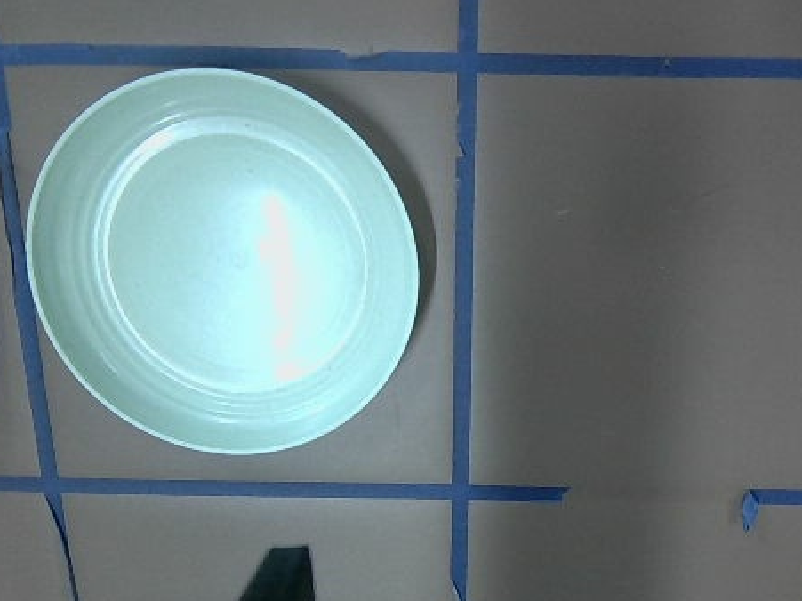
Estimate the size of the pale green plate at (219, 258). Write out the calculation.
Real size ≈ 19.9 cm
Opposite edges: (27, 261), (417, 261)
Size in the image = 417 − 27 = 390 px
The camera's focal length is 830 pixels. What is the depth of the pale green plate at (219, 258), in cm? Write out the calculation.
Depth = focal length × real size ÷ size in the image = 830 × 19.9 ÷ 390 = 42.4 cm
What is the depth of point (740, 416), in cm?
47.4
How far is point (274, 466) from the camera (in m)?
0.483
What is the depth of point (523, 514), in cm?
49.3
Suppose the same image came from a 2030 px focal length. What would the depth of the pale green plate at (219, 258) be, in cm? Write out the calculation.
Depth = focal length × real size ÷ size in the image = 2030 × 19.9 ÷ 390 = 103.6 cm
